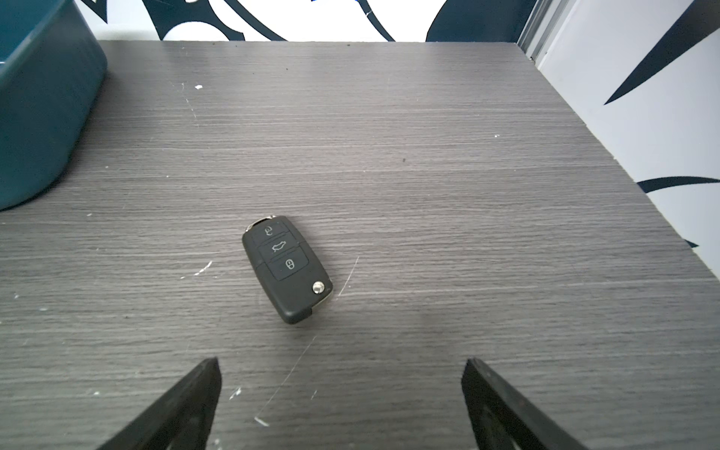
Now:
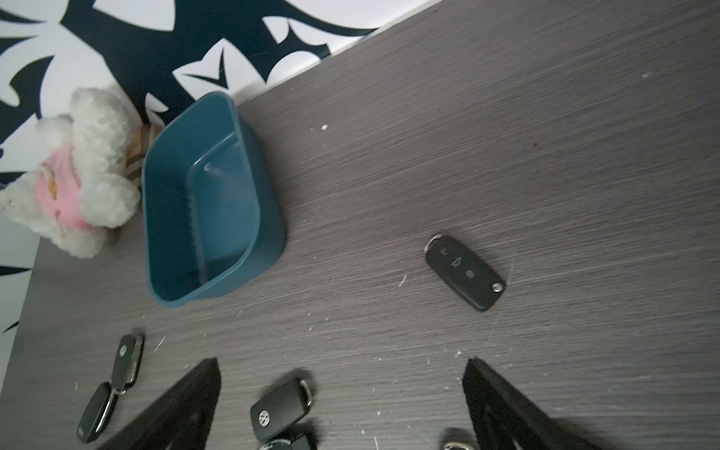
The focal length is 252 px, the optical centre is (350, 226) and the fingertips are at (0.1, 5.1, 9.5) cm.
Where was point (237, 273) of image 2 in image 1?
out of view
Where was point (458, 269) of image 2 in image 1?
[277, 256]
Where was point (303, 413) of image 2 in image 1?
out of view
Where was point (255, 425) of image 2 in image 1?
out of view
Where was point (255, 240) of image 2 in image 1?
out of view
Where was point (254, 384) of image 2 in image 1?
out of view
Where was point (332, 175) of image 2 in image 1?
[179, 130]
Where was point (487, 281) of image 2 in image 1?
[308, 278]
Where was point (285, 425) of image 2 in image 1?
out of view
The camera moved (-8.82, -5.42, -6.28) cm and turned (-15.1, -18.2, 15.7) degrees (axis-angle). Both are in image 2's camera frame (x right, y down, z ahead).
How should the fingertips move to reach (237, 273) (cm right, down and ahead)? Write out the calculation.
Same point in image 1: out of view, so can't triangulate
Depth ~ 26.8 cm
Right of the camera ~ -11.9 cm
Down from the camera ~ 4.7 cm
Offset = (right, down, depth) - fingertips = (-11.9, 4.7, 26.8) - (0.1, 5.1, 9.5) = (-12.0, -0.4, 17.3) cm
Would the fingertips close on that exact spot? no
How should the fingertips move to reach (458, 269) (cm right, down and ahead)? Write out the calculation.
Same point in image 1: (277, 256)
Lens distortion: small
Without the rotation = (277, 256) rotated by (15.1, 18.2, -15.7) degrees = (360, 197)
Shift in x = 360 - 458 = -98 px
Pixels from centre = 360 - 350 = 10 px
Depth = (focal length * move right - pixels from centre * move ahead) / shift = (252 * (-8.82) - 10 * (-6.28)) / (-98) = (-2222.64 - (-62.8)) / (-98) = -2159.84 / (-98) = 22.0 cm
Right of the camera ~ 9.5 cm
Down from the camera ~ 3.5 cm
Offset = (right, down, depth) - fingertips = (9.5, 3.5, 22.0) - (0.1, 5.1, 9.5) = (9.4, -1.6, 12.5) cm
Would the fingertips close on that exact spot? no
